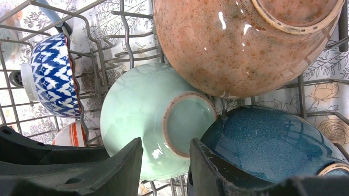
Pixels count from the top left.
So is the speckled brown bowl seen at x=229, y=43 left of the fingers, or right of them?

Right.

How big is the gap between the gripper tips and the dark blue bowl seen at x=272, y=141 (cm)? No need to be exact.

7 cm.

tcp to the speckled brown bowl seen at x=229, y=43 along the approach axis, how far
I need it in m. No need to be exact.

0.02 m.

